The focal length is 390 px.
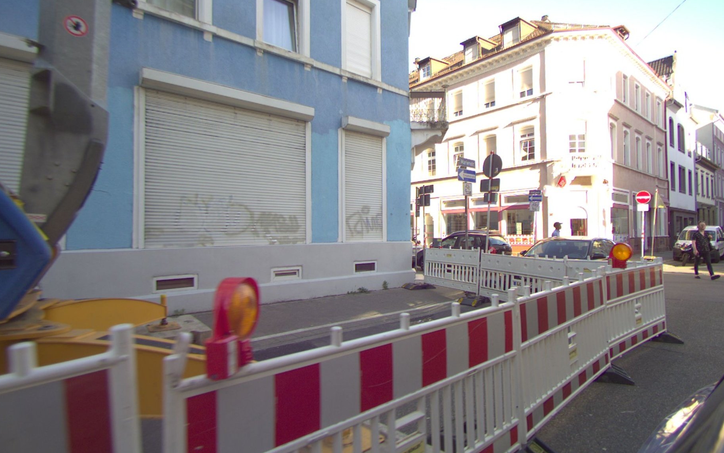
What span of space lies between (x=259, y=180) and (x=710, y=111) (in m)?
55.0

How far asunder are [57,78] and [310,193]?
237 inches

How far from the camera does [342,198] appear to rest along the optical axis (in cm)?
927

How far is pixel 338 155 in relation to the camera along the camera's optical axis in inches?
364

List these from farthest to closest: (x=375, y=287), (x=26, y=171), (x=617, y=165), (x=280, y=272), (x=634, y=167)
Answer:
(x=634, y=167) → (x=617, y=165) → (x=375, y=287) → (x=280, y=272) → (x=26, y=171)

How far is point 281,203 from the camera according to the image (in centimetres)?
819

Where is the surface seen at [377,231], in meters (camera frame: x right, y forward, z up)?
(0.38, 9.95, -0.11)

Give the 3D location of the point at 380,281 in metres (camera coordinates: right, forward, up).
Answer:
(0.48, 9.89, -1.32)

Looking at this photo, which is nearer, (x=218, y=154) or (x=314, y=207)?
(x=218, y=154)

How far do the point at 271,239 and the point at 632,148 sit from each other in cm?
2435

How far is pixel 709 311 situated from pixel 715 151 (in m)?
49.3

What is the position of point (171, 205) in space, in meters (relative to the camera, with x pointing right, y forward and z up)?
(-3.31, 6.83, 0.35)

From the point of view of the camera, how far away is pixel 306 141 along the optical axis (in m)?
8.61

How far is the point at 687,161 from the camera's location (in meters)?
32.8

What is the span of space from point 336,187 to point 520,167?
1648 centimetres

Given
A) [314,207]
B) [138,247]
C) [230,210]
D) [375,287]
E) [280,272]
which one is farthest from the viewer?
[375,287]

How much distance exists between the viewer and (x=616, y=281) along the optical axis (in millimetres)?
4260

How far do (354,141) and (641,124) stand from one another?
24.0m

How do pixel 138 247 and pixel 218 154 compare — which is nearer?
pixel 138 247

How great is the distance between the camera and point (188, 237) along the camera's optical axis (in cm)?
701

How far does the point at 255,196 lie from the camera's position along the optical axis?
7.85 meters

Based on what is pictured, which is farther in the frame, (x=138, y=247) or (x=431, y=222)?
(x=431, y=222)

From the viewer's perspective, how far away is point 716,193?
4141 centimetres
